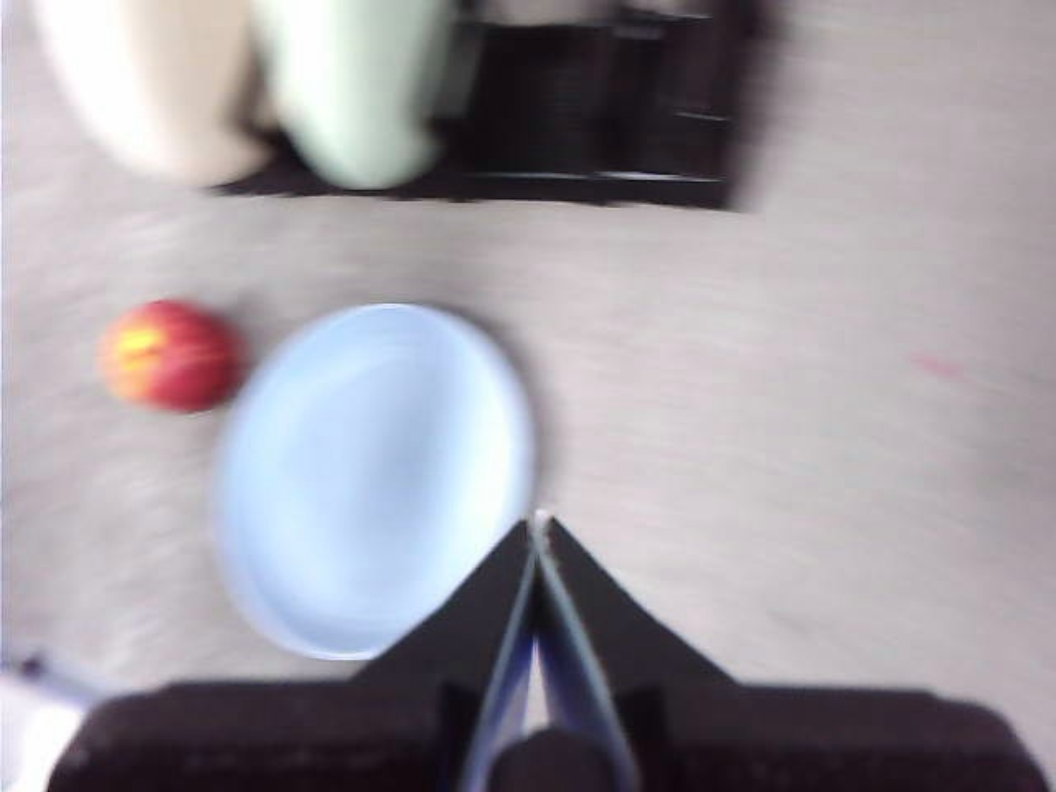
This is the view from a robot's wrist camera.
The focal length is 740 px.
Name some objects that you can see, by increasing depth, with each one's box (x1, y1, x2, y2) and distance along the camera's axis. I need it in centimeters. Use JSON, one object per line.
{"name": "light green cup", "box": [256, 0, 455, 188], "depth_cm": 36.3}
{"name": "light blue plate", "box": [216, 305, 535, 658], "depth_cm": 43.8}
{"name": "red apple", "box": [101, 300, 243, 411], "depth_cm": 44.8}

